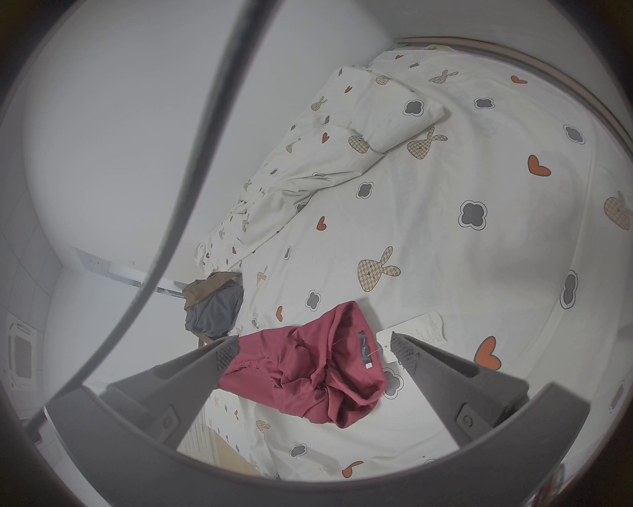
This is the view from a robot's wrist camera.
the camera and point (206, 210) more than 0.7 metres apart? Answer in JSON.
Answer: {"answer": true}
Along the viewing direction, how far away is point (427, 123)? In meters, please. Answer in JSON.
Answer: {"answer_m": 0.247}
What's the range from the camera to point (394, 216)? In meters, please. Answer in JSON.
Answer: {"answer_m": 0.291}
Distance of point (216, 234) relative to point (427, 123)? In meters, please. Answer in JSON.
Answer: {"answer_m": 1.252}
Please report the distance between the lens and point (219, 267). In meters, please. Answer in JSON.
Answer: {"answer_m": 1.071}
